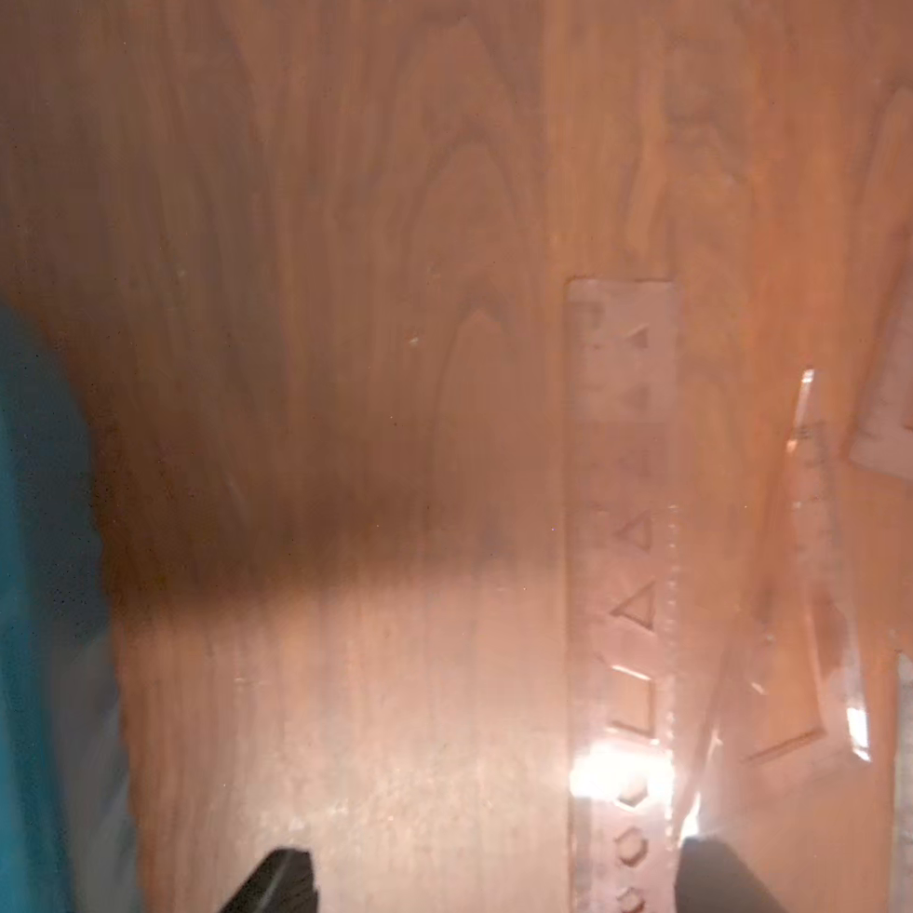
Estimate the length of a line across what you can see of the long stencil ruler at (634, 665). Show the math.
Actual size ≈ 3.2 cm
Edge pixels: (569, 665), (676, 666)
Size in the image = √((676 - 569)² + (666 - 665)²) = 107 px
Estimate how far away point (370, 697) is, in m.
0.16
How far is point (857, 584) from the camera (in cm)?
19.5
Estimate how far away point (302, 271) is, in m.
0.15
